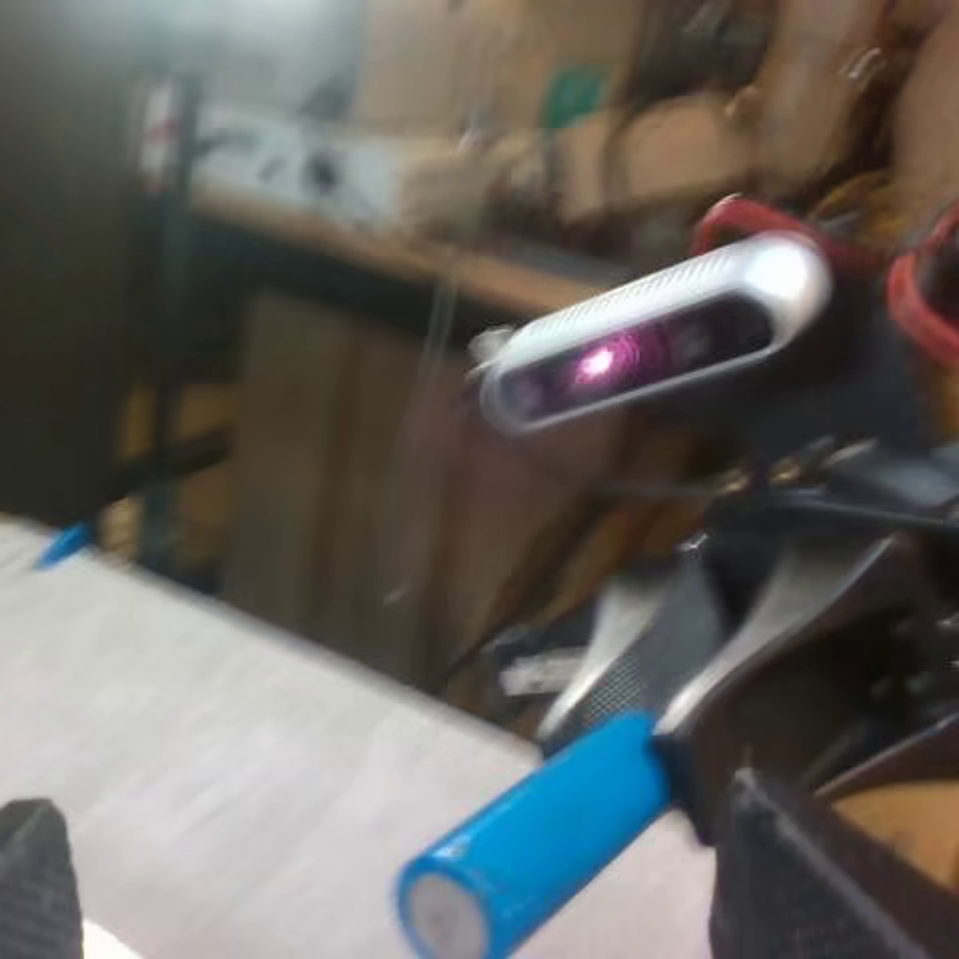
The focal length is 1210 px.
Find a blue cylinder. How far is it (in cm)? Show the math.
Position in the image: (482, 890)
Edges: (504, 794), (576, 892)
Apparent size = √((576 - 504)² + (892 - 794)²) = 122 px
Physical size ≈ 1.8 cm
Depth = focal length × physical size / apparent size = 1210 × 1.8 / 122 = 17.9 cm
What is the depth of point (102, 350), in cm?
137.7
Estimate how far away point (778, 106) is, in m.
1.12
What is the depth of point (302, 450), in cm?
164.2
